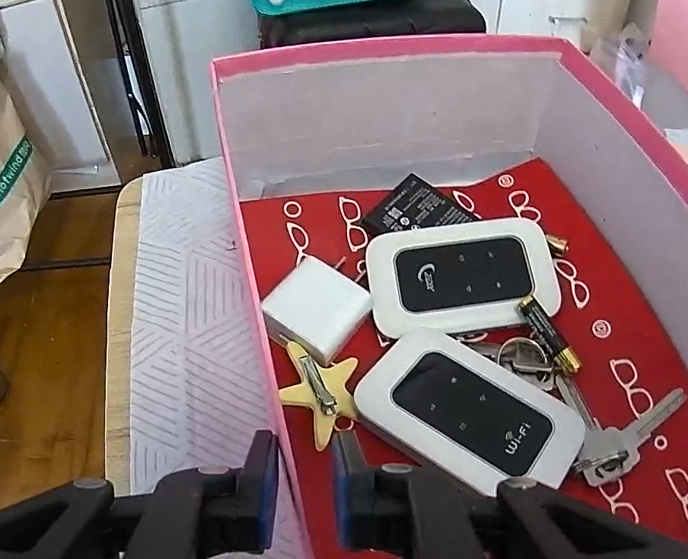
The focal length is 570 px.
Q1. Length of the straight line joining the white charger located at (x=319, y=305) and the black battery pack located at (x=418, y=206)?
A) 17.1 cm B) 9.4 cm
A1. B) 9.4 cm

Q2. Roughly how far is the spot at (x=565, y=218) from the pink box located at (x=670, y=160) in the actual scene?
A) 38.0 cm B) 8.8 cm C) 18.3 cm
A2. B) 8.8 cm

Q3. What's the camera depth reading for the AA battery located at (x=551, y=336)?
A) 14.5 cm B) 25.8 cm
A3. B) 25.8 cm

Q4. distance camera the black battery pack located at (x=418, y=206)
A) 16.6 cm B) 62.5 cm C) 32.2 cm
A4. C) 32.2 cm

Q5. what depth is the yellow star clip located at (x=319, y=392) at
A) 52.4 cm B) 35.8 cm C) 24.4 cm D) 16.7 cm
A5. C) 24.4 cm

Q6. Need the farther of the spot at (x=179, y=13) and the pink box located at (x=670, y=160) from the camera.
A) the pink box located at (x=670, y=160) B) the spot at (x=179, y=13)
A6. B) the spot at (x=179, y=13)

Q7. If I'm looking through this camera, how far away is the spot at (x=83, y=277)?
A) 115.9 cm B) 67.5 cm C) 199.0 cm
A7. A) 115.9 cm

